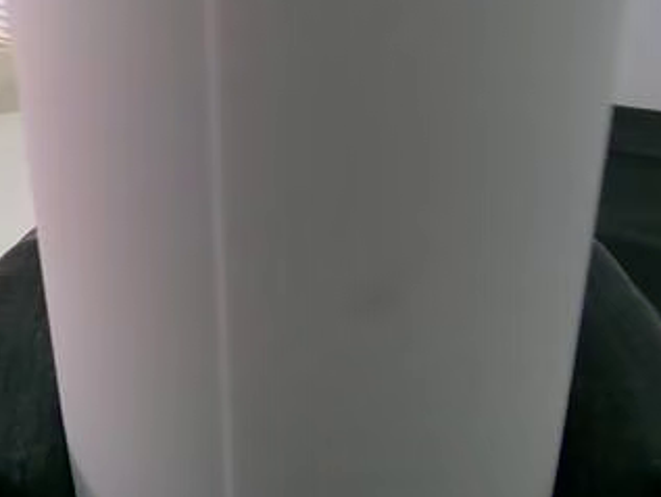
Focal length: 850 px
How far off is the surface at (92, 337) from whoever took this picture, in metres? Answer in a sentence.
The surface at (92, 337) sits about 0.06 m away.

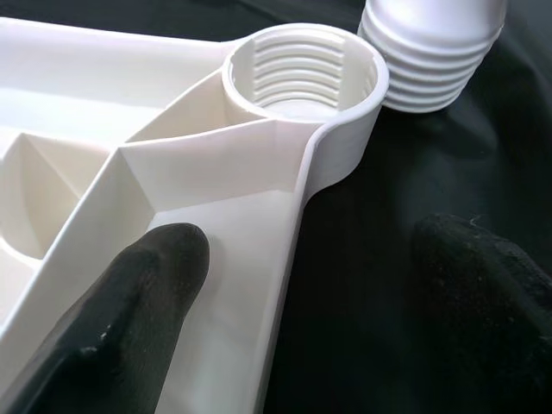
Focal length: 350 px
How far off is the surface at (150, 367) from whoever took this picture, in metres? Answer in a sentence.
The surface at (150, 367) sits about 0.07 m away.

